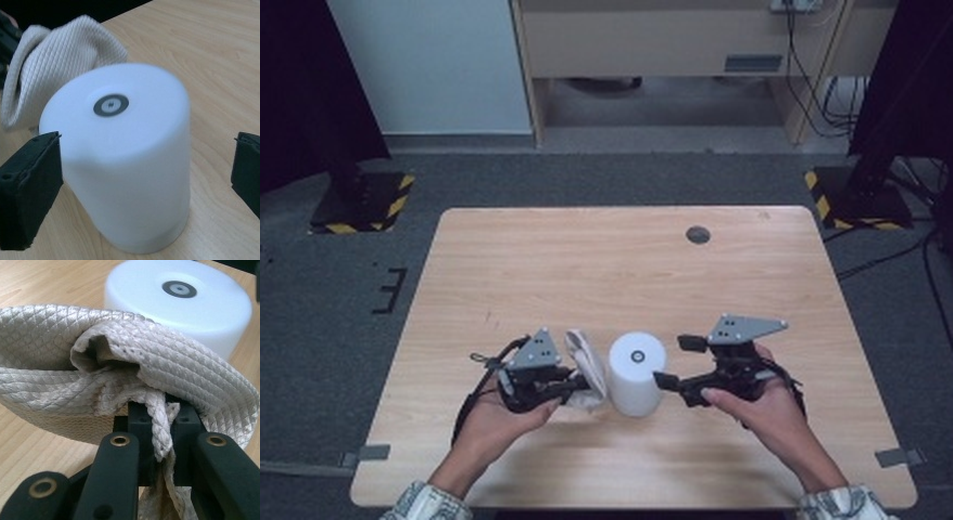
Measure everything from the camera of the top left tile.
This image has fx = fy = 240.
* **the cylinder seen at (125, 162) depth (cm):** 10.8
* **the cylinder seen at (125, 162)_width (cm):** 7.3
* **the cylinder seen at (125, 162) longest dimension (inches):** 5.5
